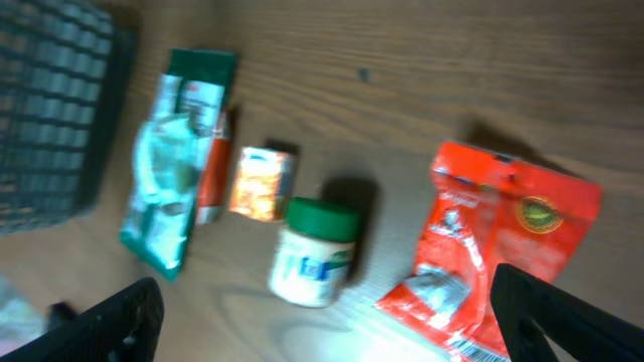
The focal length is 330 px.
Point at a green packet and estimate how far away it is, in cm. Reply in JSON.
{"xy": [175, 136], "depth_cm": 40.7}
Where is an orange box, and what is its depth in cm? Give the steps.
Location: (263, 184)
Edge pixels: (254, 219), (270, 150)
Size in pixels = sqrt((270 - 254)^2 + (219 - 150)^2) = 71 px
Actual size ≈ 7.4 cm
Distance = focal length * actual size / size in pixels = 330 * 7.4 / 71 = 34.4 cm
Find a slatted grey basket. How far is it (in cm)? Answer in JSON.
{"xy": [65, 49], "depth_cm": 43.3}
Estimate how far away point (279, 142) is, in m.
0.37
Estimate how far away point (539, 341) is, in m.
0.07
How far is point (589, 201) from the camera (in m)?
0.23
